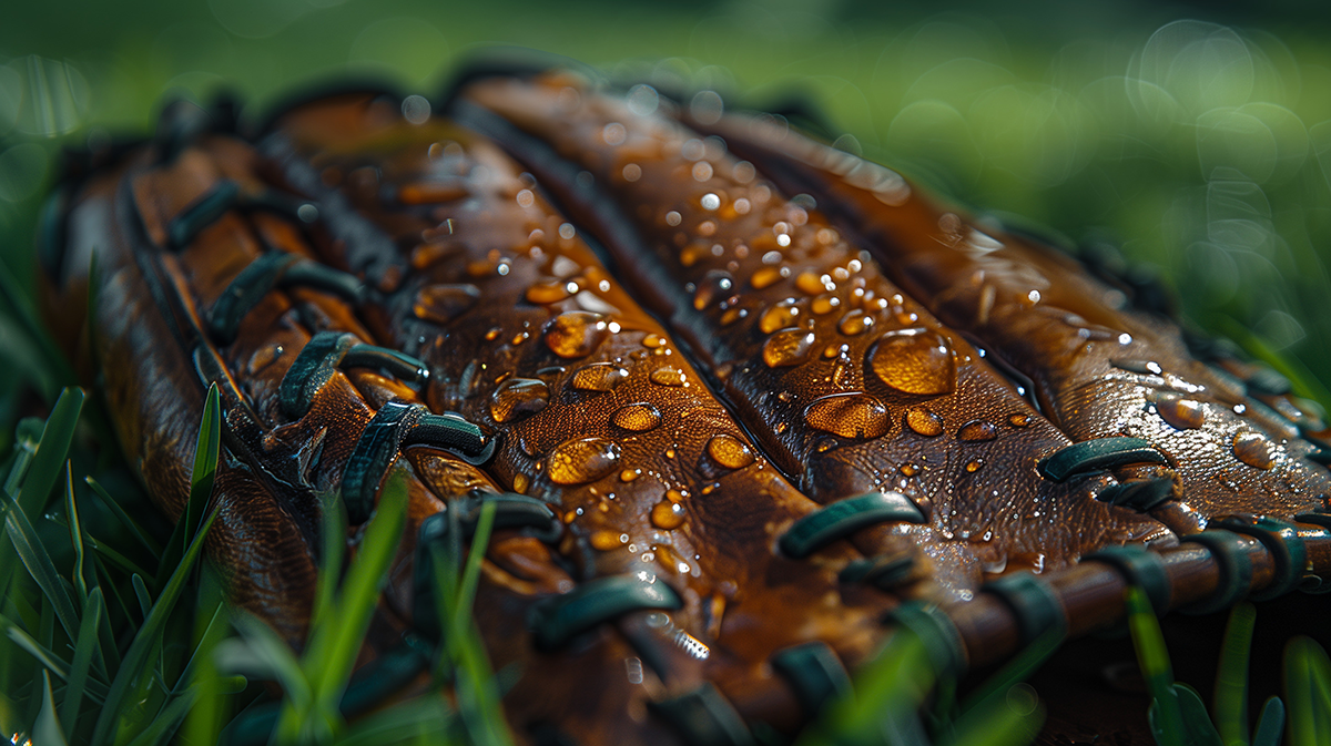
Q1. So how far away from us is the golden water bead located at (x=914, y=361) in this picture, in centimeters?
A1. About 12.6 cm.

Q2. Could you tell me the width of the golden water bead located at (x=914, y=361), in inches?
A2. About 0.3 in.

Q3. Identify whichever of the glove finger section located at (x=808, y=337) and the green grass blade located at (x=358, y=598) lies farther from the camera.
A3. The glove finger section.

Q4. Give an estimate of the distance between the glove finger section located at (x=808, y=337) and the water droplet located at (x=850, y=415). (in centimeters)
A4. About 1.3 cm.

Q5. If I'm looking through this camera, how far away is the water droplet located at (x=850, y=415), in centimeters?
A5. About 11.9 cm.

